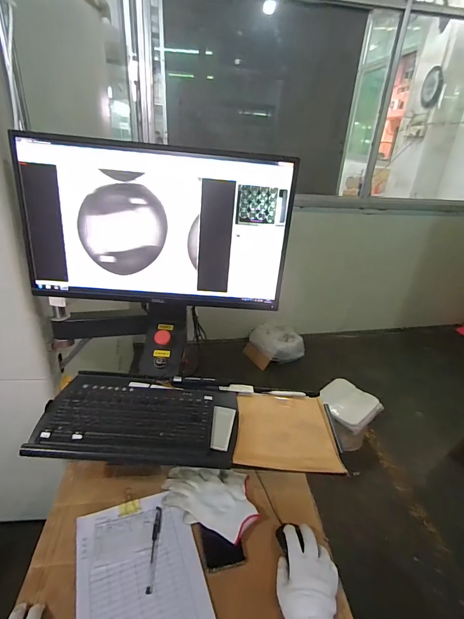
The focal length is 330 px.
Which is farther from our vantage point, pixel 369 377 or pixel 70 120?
pixel 369 377

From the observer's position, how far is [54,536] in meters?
0.65

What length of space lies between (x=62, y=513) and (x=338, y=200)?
84.89 inches

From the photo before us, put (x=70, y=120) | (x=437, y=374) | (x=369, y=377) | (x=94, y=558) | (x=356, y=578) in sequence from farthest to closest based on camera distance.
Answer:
(x=369, y=377) > (x=437, y=374) > (x=356, y=578) > (x=70, y=120) > (x=94, y=558)

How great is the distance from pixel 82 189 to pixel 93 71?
103.9 centimetres

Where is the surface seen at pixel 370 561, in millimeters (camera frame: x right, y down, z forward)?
(594, 1084, 1425)

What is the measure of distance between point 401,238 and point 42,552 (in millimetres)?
2752

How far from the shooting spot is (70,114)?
125.1 centimetres

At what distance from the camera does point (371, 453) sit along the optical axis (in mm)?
1618

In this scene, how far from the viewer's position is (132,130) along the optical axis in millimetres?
1767

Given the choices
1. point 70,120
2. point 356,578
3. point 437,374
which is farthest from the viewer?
point 437,374

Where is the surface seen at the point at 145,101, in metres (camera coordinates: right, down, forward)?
(-0.442, -1.065, 1.694)

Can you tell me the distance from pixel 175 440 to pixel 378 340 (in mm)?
2270

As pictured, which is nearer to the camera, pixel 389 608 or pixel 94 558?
pixel 94 558

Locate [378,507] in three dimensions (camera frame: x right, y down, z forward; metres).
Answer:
(0.658, 0.888, 1.484)

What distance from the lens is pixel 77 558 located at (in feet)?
1.99

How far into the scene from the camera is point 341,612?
56.8cm

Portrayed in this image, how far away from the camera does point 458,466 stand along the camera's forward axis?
193.4 centimetres

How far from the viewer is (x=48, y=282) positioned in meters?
0.72

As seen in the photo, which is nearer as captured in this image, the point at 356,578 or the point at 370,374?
the point at 356,578

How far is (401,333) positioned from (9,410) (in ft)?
8.08

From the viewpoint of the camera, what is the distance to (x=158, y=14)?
1595 millimetres

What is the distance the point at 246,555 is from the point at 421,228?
248.3 cm
